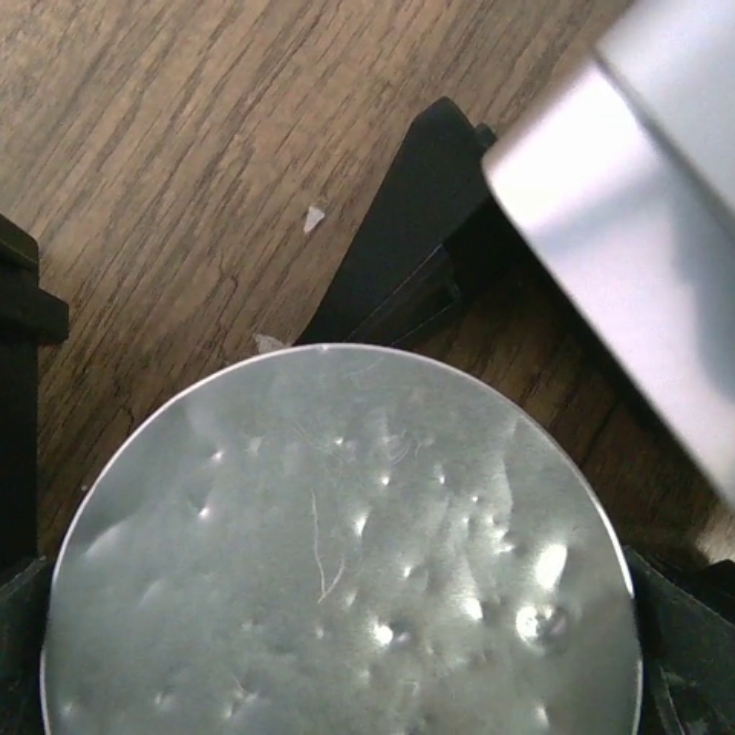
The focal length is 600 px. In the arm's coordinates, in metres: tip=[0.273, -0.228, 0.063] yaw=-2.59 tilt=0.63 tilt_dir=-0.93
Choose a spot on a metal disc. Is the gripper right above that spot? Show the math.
Metal disc: pixel (339, 542)
Spot straight below the gripper: (337, 591)
Offset right in the picture ~ 0.002 m
Offset up in the picture ~ 0.008 m
Picture right, in the arm's axes = (cos(yaw), sin(yaw)) = (cos(-2.59), sin(-2.59)) = (-0.852, -0.524)
Picture up, in the arm's axes = (-sin(yaw), cos(yaw)) = (0.524, -0.852)
Move = offset right * picture right + offset up * picture up = 0.002 * (-0.852, -0.524) + 0.008 * (0.524, -0.852) = (0.002, -0.008) m
Goal = tip + move = (0.273, -0.228) + (0.002, -0.008) = (0.275, -0.236) m
Distance to move = sqrt(0.002**2 + (-0.008)**2) = 0.008 m
Lined up (within 0.02 m)? 0.008 < 0.02, so yes
